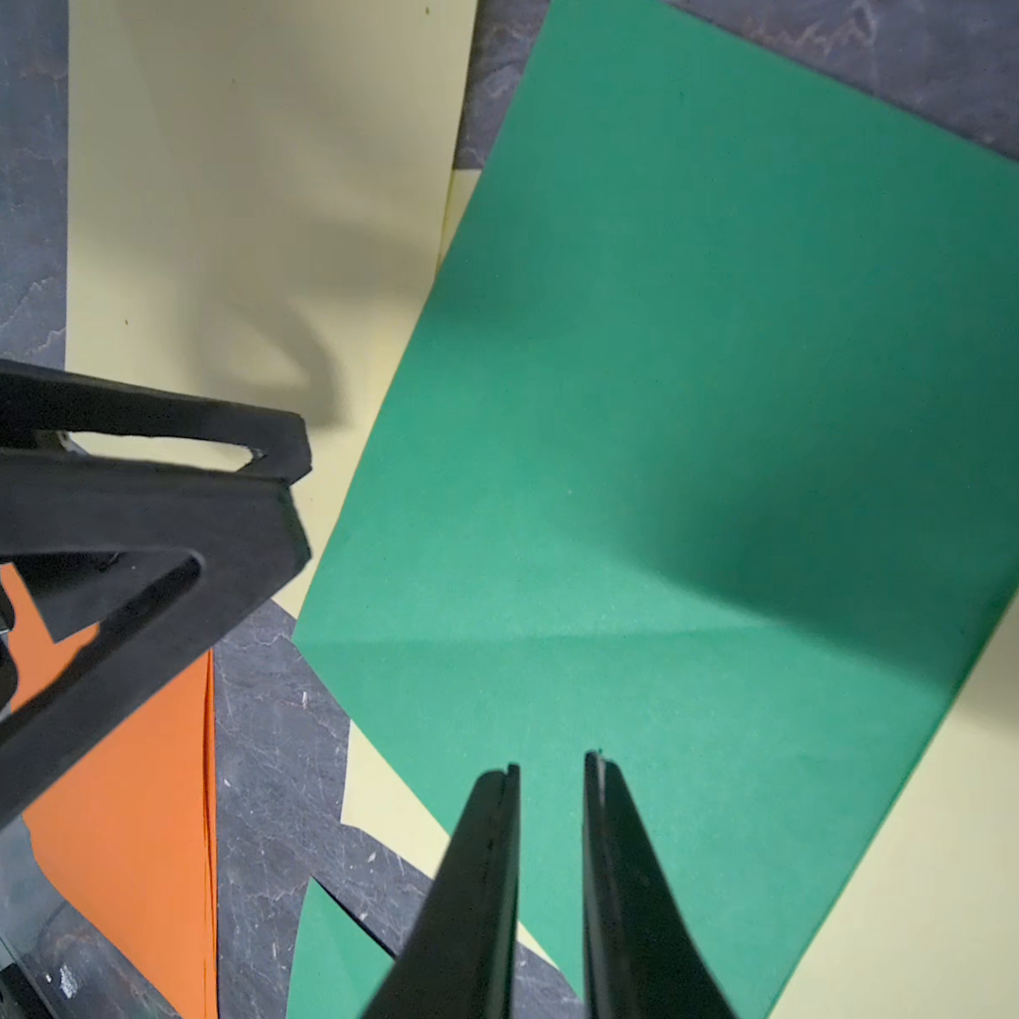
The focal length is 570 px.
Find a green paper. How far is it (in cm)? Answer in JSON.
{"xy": [784, 348], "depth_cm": 11.0}
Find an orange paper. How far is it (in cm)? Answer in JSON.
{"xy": [121, 825], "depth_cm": 28.3}
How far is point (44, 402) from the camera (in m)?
0.13
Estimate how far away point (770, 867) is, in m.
0.13
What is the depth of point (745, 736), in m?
0.12
